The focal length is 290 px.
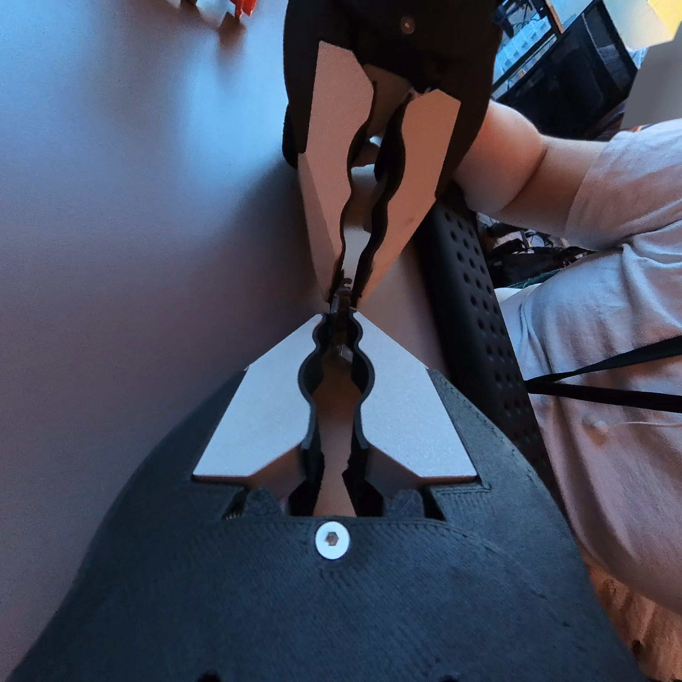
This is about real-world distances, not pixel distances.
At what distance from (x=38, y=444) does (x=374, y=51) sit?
19.1 centimetres

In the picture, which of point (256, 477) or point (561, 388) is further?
point (561, 388)

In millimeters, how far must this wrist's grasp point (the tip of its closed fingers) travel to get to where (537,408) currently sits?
266

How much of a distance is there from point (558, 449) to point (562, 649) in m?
0.31

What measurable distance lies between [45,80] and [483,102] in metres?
0.19

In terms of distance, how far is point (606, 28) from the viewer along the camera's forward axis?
1.13 m

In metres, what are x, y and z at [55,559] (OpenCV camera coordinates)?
(-0.081, 0.062, 0.082)

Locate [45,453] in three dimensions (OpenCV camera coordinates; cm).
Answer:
(-8.9, 3.4, 8.7)

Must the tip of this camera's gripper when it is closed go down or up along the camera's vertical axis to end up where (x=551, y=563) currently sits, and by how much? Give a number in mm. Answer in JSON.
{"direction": "down", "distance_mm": 53}

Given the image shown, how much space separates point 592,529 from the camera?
10.33 inches

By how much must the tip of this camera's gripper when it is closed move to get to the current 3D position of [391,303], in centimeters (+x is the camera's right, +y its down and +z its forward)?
(3.8, -1.4, 6.0)

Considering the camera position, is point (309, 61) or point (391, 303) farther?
point (391, 303)

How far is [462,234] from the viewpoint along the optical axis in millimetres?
272

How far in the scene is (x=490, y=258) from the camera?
1.90 metres

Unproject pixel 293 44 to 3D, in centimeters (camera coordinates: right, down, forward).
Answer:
(-1.8, -11.4, 11.0)

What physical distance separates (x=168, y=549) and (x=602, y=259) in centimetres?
42.9

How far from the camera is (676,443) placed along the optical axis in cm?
22.7

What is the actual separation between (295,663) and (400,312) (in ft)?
0.64

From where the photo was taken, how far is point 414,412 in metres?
0.08

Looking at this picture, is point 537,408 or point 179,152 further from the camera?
point 537,408

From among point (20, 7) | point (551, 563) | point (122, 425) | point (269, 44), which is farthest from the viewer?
point (269, 44)

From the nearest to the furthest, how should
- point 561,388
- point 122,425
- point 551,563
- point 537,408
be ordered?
point 551,563, point 122,425, point 561,388, point 537,408

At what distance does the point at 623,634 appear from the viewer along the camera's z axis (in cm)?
167.2

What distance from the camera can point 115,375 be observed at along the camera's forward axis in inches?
4.04

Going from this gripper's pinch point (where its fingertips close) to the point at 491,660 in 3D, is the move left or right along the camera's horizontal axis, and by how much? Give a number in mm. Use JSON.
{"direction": "right", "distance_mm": 21}

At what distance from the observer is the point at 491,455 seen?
2.70 inches

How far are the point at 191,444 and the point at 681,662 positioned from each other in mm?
3810
